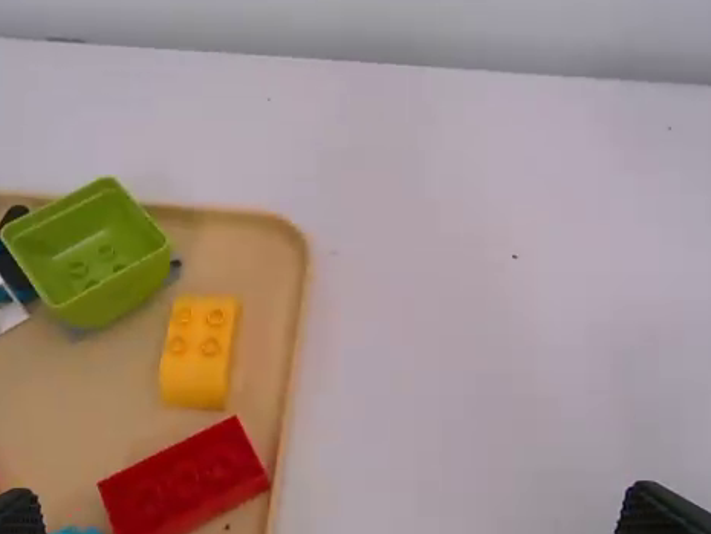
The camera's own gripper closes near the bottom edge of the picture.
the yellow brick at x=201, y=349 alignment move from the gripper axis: left by 2.5in / down by 2.9in
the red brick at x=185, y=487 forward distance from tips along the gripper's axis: 4.7in
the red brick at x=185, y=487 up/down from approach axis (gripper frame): down by 4.2in
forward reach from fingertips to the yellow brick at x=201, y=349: 7.0in
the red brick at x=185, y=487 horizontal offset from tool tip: left by 2.4in
